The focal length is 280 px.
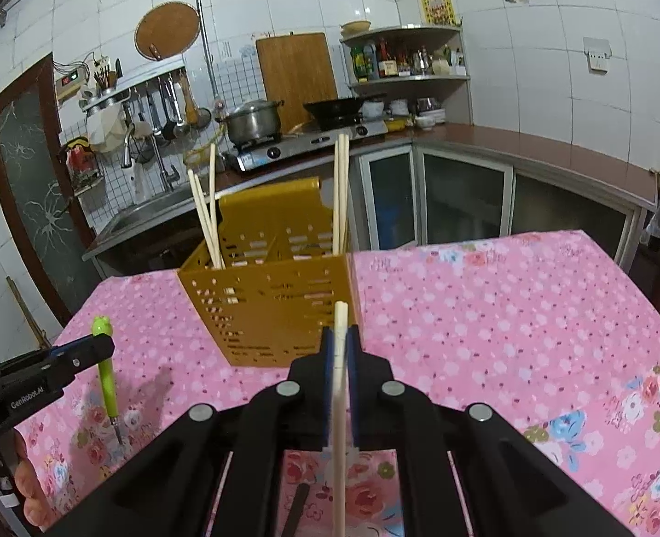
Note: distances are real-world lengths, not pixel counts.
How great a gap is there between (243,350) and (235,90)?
150.0 cm

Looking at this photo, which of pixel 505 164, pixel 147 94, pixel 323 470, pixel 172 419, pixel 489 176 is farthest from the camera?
pixel 147 94

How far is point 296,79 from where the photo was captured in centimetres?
136.0

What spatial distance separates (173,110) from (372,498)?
1.585 meters

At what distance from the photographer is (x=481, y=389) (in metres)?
0.216

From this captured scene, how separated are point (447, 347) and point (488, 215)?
0.988 metres

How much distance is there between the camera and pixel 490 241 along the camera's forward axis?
40.4 centimetres

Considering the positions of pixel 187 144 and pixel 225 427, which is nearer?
pixel 225 427

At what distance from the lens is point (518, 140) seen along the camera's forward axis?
0.978 m

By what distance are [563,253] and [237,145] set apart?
1232 mm

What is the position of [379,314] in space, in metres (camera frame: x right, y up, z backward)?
(0.057, -0.054, -0.327)

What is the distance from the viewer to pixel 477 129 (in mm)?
1276

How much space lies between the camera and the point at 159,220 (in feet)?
2.891

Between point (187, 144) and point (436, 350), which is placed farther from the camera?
point (187, 144)

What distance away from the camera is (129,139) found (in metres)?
0.923

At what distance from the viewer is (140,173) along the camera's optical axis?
1181 millimetres

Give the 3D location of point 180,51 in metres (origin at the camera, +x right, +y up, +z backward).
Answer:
(-0.798, 1.120, -1.003)

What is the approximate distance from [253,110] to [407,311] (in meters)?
1.086

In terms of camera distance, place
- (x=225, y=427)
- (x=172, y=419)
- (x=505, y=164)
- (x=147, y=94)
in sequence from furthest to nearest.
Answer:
(x=147, y=94)
(x=505, y=164)
(x=172, y=419)
(x=225, y=427)

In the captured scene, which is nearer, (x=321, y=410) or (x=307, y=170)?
(x=321, y=410)

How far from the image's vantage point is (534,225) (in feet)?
2.806

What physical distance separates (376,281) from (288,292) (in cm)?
17.7

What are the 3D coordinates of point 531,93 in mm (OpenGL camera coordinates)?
(1035, 895, -969)
